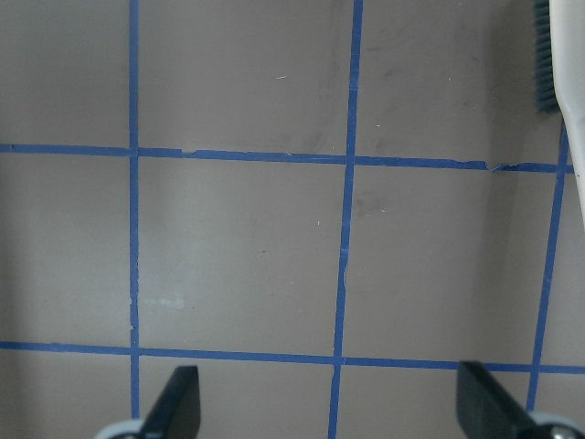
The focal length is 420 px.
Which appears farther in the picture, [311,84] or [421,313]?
[421,313]

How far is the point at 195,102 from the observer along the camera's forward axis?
0.469 meters

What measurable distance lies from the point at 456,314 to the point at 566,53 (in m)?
0.295

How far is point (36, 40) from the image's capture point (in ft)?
1.516

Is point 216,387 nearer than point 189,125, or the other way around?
point 189,125

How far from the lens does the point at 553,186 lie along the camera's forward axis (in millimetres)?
476

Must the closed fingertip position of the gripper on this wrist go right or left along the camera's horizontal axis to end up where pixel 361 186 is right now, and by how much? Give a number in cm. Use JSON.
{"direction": "right", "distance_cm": 6.4}

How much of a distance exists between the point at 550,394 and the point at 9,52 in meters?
0.741

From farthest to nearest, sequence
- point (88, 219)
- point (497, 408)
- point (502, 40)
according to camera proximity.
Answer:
point (88, 219) > point (502, 40) > point (497, 408)

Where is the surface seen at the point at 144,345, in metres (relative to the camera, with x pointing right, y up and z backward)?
(-0.179, -0.149, -0.510)

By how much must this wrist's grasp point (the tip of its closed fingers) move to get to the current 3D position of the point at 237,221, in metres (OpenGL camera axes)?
(-0.077, 0.057, -0.327)

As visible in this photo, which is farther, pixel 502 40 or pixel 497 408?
pixel 502 40

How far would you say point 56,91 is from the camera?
47.0 cm

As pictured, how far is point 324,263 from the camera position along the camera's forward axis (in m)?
0.493

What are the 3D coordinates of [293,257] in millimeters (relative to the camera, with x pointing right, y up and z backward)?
(0, -42, -492)

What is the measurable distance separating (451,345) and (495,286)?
0.285ft

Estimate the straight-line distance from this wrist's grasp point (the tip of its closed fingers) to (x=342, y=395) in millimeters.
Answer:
390

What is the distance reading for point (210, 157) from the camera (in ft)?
1.565

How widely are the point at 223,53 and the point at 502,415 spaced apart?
0.440 meters

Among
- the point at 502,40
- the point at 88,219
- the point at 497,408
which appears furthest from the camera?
the point at 88,219

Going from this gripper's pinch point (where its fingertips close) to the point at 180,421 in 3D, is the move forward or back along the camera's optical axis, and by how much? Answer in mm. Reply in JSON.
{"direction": "back", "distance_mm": 38}

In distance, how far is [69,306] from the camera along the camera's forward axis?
50.4cm

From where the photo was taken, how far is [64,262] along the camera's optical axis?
497 millimetres

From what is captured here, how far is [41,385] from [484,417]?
558 millimetres

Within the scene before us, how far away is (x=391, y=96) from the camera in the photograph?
465 millimetres

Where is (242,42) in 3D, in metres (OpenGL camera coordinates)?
(-0.055, 0.193, -0.459)

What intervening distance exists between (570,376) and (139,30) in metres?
0.639
